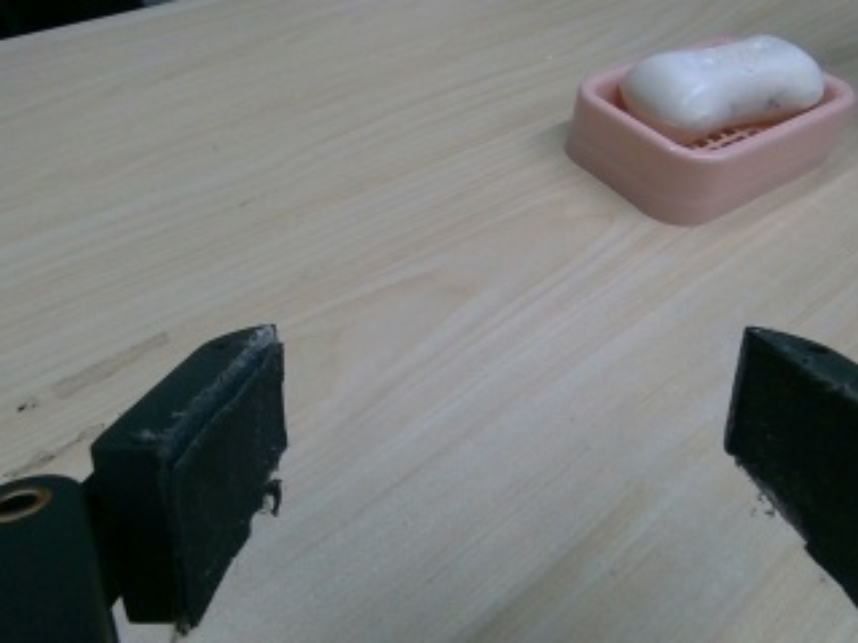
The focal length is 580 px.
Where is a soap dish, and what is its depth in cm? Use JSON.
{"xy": [695, 183], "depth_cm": 24.5}
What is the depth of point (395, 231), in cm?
25.3
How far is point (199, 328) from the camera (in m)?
0.215
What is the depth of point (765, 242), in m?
0.253
